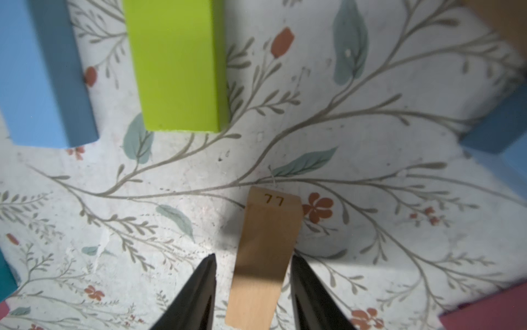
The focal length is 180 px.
- distance left right from fingers to the blue block at (44, 101)?
- left by 0.085 m
- From the gripper's perspective, how far above or below its aim is the blue block at (44, 101)?
- up by 0.075 m
- which direction should the robot hand go, and how much, to face the green block at (176, 35) straight on
- left by 0.026 m, up by 0.095 m
- Let me know the depth of the green block at (176, 35).
- 0.060 m
- How far in the gripper's pointing direction does the blue block at (44, 101) lie beyond the fingertips?
- 0.012 m
